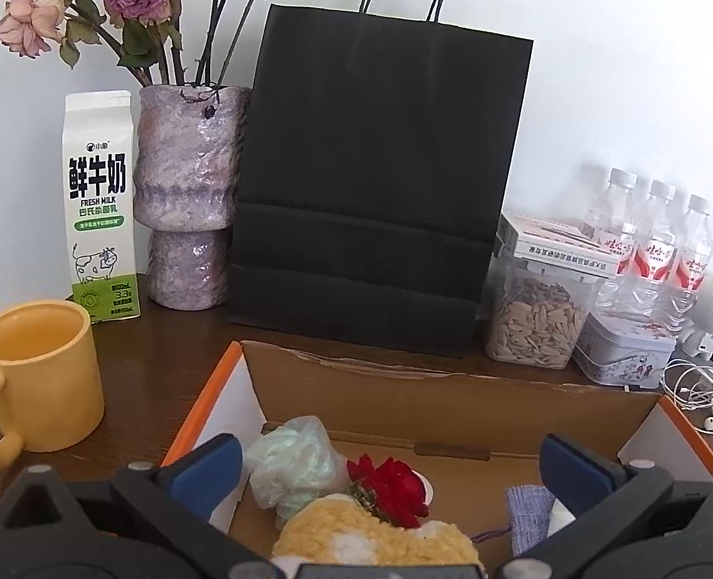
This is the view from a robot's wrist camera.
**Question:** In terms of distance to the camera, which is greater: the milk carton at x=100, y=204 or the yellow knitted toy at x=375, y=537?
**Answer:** the milk carton

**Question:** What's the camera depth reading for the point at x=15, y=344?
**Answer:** 288 millimeters

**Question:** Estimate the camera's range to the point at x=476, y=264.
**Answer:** 437 millimeters

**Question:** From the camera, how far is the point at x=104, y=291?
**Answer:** 429 millimeters

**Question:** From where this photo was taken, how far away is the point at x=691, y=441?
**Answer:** 253 millimeters

